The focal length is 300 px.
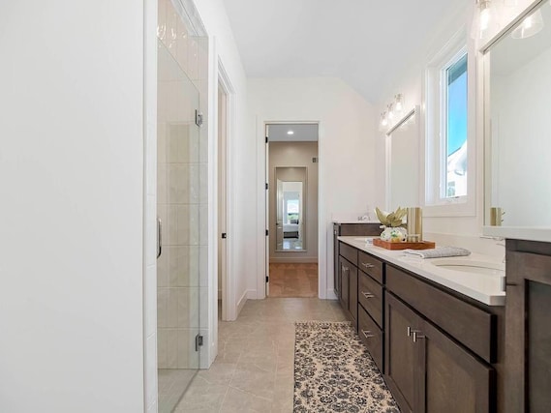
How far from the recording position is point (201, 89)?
2.00 m

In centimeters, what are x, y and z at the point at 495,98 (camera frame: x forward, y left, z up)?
(153, -116, 57)

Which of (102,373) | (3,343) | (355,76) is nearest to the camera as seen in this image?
(3,343)

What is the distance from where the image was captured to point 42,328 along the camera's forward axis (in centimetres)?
68

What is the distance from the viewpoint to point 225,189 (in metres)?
2.84

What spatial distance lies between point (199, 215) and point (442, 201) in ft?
5.71

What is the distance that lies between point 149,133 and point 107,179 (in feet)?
1.12

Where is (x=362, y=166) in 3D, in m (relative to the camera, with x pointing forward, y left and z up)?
(3.70, -1.10, 0.50)

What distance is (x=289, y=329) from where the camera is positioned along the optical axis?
2.69 metres

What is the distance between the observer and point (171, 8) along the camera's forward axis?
1685 millimetres

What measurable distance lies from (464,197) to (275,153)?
492 cm

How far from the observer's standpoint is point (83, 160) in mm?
792

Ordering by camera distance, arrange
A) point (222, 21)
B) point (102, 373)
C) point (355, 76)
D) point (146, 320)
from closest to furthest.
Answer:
point (102, 373) < point (146, 320) < point (222, 21) < point (355, 76)

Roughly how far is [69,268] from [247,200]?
2.90m

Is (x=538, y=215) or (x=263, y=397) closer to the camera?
(x=538, y=215)

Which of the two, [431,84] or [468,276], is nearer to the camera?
[468,276]

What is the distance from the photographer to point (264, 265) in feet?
12.2

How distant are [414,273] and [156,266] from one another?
1112mm

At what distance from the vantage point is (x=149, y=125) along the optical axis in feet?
3.85

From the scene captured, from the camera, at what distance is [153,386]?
1219 millimetres

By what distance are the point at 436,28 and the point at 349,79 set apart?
1460 mm

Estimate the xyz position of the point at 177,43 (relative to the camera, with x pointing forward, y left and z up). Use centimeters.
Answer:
(172, 56, 93)
